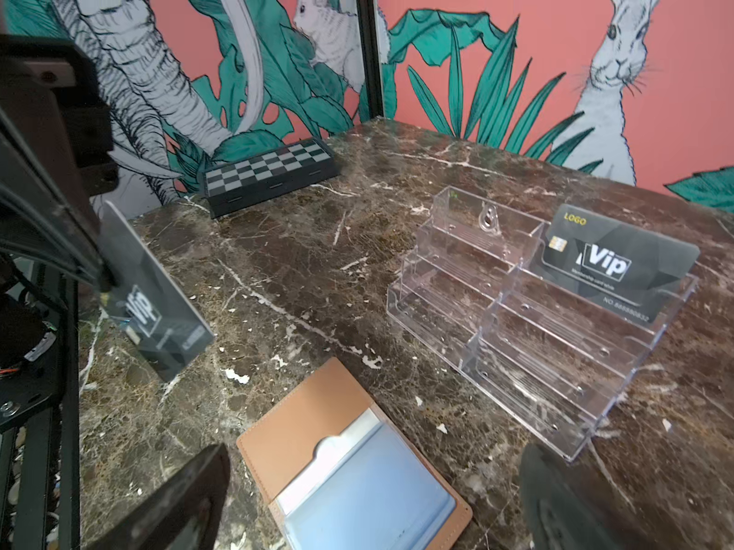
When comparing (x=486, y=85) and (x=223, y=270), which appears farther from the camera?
(x=486, y=85)

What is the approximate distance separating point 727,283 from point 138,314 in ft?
1.62

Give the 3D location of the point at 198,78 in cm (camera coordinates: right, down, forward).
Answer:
(-32.3, -35.1, 60.5)

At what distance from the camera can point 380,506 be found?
0.21 meters

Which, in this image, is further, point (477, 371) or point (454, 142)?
point (454, 142)

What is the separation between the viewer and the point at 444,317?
32.3 centimetres

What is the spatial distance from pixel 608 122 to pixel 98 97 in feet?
2.00

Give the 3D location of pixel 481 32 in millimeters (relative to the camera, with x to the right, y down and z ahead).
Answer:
(207, -407, 562)

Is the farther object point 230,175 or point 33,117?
point 230,175

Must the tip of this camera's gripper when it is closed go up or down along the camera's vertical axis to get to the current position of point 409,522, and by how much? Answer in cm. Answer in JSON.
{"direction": "down", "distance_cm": 9.9}

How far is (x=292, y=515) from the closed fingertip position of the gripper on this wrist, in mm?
163

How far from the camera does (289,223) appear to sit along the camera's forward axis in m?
0.50

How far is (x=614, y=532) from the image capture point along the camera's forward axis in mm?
60

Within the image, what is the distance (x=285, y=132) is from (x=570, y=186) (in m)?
0.61

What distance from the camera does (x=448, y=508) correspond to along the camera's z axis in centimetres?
20.2

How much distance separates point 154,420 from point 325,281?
0.702ft

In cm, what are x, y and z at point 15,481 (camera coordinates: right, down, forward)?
(-30.3, 16.6, 26.5)

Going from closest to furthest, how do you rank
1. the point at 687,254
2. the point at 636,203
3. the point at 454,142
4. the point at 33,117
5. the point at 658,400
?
the point at 33,117 < the point at 687,254 < the point at 658,400 < the point at 636,203 < the point at 454,142

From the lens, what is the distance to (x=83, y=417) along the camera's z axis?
299mm

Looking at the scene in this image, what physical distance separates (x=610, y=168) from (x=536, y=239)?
0.37 meters

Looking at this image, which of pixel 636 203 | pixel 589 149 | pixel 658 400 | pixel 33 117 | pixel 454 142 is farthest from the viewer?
pixel 454 142

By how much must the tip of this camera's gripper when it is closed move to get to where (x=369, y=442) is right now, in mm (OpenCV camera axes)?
(0, 69, 142)

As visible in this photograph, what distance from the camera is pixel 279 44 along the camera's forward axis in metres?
0.66

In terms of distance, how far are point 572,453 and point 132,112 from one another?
778 mm

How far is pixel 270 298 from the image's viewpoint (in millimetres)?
381

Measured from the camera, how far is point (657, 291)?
0.20 m

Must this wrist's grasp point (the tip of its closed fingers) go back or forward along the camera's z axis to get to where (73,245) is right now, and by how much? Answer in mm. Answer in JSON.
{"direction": "forward", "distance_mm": 28}
